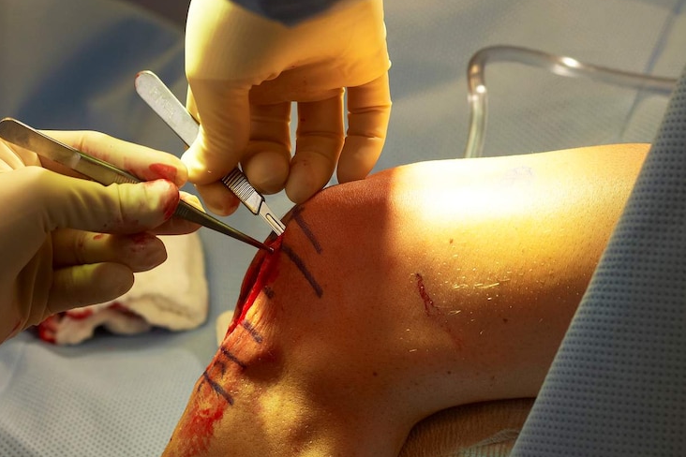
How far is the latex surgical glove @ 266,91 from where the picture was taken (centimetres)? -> I'd estimate 53.6 cm.
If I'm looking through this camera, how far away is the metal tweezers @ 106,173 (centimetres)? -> 49.2 cm or so.
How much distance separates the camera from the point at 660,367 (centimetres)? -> About 38.1 cm.
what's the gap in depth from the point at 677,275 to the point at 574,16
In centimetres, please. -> About 42.2 cm.
